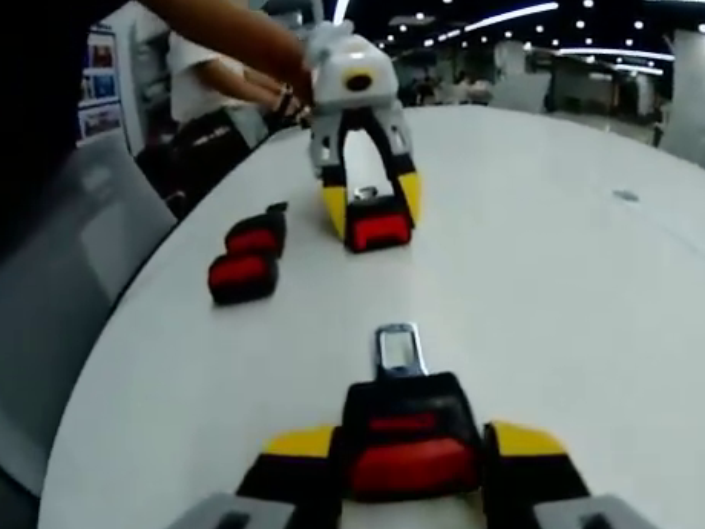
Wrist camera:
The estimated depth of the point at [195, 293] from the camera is 26.0 cm.
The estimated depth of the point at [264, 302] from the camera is 22.9 cm.
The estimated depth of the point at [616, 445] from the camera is 8.6 cm.
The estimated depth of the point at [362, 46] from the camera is 23.0 cm.
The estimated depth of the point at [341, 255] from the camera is 26.7 cm.
